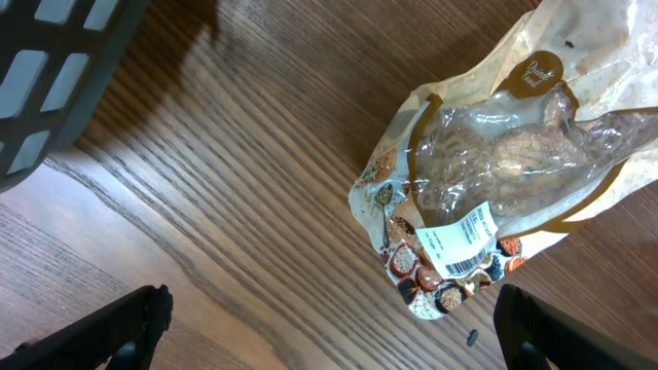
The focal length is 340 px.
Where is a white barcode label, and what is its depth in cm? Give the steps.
Location: (458, 243)
Endpoints: (430, 256), (497, 230)
Size in pixels = sqrt((497 - 430)^2 + (256 - 230)^2) = 72 px
Actual size: about 3.8 cm
Distance from the camera = focal length * actual size / size in pixels = 340 * 3.8 / 72 = 17.9 cm
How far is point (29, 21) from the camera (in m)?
0.095
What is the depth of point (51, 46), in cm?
10.8
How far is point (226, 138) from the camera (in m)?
0.186
